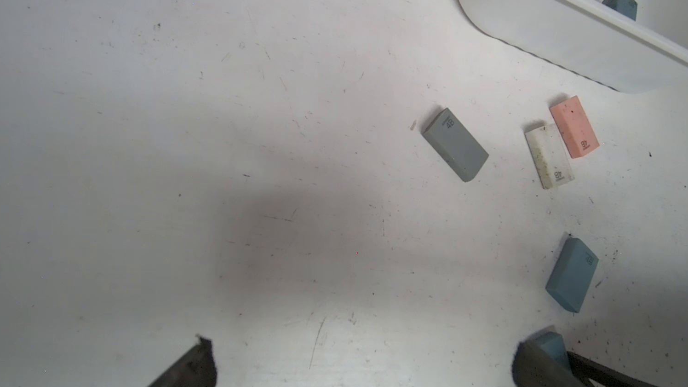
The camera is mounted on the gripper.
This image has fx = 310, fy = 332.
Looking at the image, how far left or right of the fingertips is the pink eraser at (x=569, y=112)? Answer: Right: 0.169 m
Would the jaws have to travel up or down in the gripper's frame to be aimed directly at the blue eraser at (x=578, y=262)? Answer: Down
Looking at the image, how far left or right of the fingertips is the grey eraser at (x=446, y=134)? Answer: Right: 0.058 m
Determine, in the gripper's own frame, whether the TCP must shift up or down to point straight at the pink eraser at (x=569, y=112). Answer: Up
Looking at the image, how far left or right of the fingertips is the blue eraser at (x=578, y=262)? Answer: Right: 0.159 m
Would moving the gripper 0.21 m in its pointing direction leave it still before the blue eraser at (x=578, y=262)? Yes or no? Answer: No
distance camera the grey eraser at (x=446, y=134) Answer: 0.209 m
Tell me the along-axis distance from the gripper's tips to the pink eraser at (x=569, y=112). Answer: 0.184 m
